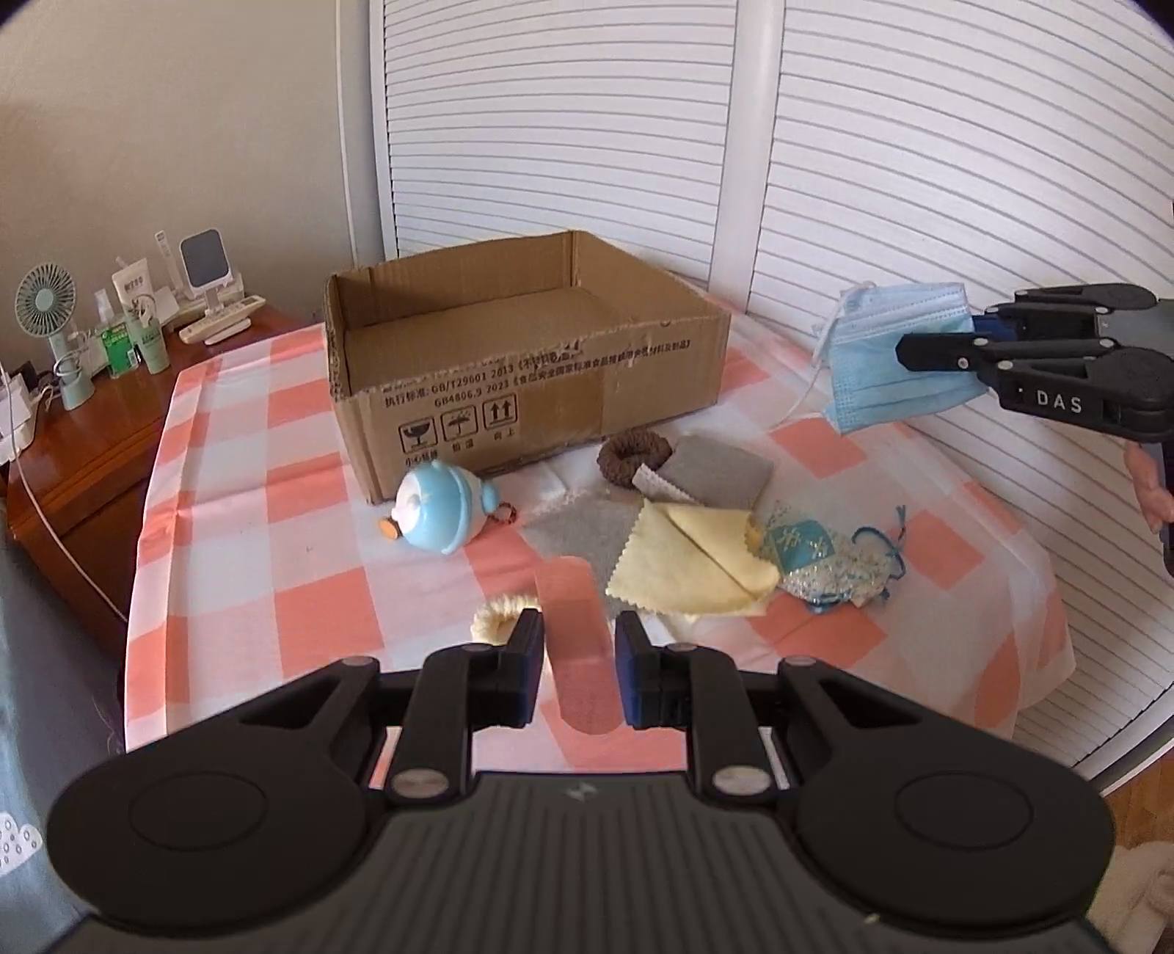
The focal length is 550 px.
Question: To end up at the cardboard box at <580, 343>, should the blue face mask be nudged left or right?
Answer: left

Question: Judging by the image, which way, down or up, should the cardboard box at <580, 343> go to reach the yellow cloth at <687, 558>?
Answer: down

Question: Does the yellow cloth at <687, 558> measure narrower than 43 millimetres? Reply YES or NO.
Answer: NO

